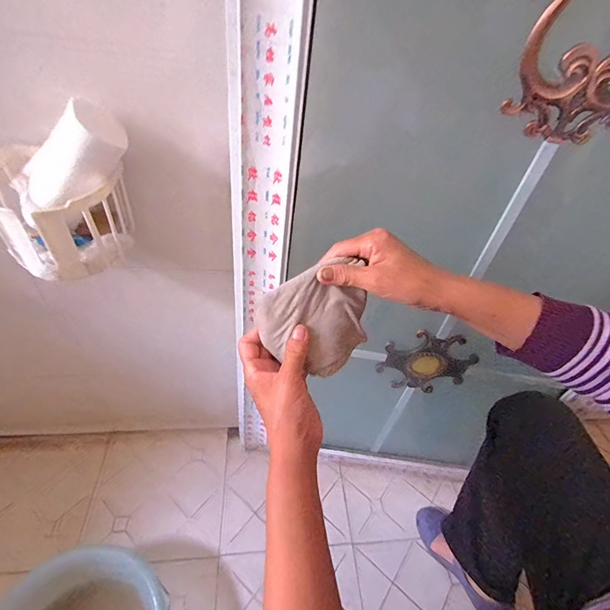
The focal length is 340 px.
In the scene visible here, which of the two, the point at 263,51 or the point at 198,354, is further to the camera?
the point at 198,354

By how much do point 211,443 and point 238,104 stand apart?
2.729ft

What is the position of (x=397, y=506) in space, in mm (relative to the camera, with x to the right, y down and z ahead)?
(229, 498, 850)

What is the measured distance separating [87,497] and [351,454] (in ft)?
2.031

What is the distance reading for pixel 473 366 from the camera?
0.603 meters

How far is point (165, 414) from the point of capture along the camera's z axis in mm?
890

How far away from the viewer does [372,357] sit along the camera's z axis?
612 mm

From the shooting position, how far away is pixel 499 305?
1.033 feet

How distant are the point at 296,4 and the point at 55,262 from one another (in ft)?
1.195

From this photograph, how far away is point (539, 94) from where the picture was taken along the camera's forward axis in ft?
1.093

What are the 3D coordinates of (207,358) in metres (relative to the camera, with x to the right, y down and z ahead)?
(-0.226, 0.125, 0.800)

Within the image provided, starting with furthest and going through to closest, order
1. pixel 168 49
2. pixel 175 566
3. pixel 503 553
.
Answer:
pixel 175 566
pixel 503 553
pixel 168 49

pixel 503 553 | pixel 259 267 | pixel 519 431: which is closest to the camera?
pixel 259 267

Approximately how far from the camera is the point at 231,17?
0.997 ft

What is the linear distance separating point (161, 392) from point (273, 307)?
64.1 centimetres

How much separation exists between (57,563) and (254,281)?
715 millimetres

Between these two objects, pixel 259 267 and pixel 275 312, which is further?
pixel 259 267

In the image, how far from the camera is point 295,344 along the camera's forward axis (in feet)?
1.110

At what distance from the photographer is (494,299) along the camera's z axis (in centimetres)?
31.5

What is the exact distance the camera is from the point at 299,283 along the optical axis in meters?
0.342

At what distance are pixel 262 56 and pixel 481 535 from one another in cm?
81.5

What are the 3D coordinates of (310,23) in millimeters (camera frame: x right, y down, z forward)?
(5, -249, 304)

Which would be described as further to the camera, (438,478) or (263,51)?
(438,478)
